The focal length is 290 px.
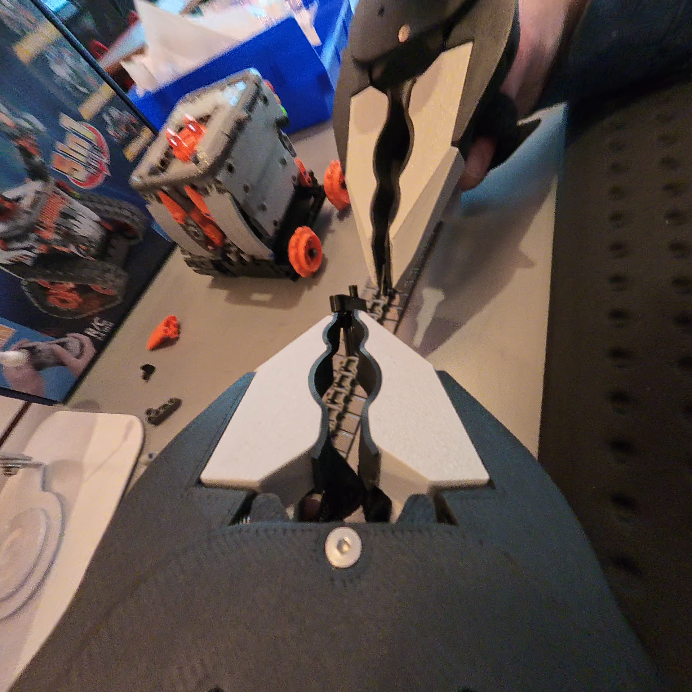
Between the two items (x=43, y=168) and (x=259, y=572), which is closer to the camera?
(x=259, y=572)

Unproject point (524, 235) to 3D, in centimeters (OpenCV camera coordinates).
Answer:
(12.6, -7.8, 20.5)

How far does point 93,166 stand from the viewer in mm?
299

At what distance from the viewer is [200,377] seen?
0.260 m

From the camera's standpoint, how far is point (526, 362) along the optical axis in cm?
16.9

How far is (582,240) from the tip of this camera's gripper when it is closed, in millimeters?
146

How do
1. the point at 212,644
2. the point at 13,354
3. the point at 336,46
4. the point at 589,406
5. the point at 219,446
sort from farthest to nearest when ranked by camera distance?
the point at 336,46 → the point at 13,354 → the point at 589,406 → the point at 219,446 → the point at 212,644

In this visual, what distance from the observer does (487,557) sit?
0.048 m

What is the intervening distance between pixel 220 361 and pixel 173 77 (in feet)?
1.232

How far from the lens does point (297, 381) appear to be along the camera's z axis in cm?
9.0

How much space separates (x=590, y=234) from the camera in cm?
16.8

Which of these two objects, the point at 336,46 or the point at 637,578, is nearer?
the point at 637,578

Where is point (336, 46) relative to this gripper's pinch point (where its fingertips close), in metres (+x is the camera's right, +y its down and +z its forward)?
(-0.011, -0.355, 0.207)

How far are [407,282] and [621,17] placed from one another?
179 mm

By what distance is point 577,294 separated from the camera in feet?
0.518

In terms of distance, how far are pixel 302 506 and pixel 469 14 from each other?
246mm

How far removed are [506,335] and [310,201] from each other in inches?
8.32

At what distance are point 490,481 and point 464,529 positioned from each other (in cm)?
1.3

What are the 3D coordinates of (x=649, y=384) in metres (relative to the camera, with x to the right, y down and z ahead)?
(0.133, 0.017, 0.127)

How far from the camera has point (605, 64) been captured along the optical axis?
0.579 feet

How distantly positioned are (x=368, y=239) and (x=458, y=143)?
2.12 inches

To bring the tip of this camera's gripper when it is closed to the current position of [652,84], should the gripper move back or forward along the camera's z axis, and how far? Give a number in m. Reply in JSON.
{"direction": "forward", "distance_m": 0.042}

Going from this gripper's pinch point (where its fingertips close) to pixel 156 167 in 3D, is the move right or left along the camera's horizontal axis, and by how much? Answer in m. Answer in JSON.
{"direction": "left", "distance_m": 0.136}

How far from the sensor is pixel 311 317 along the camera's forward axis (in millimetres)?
244

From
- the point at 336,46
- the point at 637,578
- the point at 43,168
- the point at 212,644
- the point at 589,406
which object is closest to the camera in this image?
the point at 212,644

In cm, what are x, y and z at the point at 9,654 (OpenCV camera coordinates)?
(-23.4, 21.5, 20.2)

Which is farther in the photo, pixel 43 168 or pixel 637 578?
pixel 43 168
